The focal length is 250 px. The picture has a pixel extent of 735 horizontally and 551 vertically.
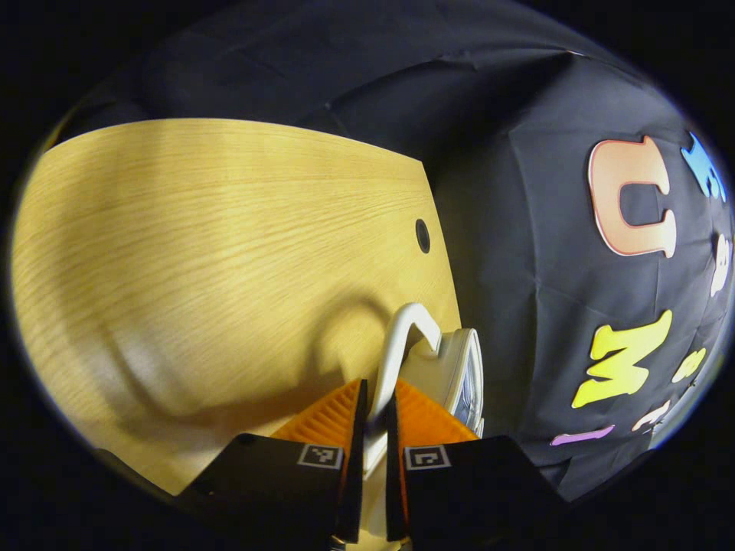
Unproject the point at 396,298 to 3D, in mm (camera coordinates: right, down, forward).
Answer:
(29, 27, 248)

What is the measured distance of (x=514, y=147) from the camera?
346mm

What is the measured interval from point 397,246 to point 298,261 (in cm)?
15.2

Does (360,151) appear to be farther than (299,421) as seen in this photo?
Yes

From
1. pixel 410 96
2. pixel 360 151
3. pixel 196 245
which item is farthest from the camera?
pixel 410 96

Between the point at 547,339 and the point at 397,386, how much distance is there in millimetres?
504

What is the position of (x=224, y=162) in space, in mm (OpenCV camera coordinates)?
(-71, -62, 94)

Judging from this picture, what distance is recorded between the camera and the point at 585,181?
0.294 meters

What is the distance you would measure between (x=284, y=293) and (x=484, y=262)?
1.438ft

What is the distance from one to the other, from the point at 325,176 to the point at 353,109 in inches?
17.31

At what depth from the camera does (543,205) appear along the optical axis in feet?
1.187

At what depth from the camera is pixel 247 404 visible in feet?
0.298

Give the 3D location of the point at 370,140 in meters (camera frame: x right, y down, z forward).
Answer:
(0.000, -0.340, 0.476)

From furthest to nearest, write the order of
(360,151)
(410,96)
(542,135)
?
(410,96) > (542,135) > (360,151)

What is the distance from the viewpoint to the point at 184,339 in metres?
0.074

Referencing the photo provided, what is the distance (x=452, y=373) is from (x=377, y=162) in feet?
0.808

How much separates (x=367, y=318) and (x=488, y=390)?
59.3 centimetres

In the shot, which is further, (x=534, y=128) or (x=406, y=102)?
(x=406, y=102)

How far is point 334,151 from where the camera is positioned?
180 mm

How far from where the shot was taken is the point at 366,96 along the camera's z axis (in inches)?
15.97

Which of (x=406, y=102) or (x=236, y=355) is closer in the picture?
(x=236, y=355)

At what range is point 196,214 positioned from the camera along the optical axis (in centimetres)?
8.4

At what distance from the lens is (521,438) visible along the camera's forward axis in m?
0.553
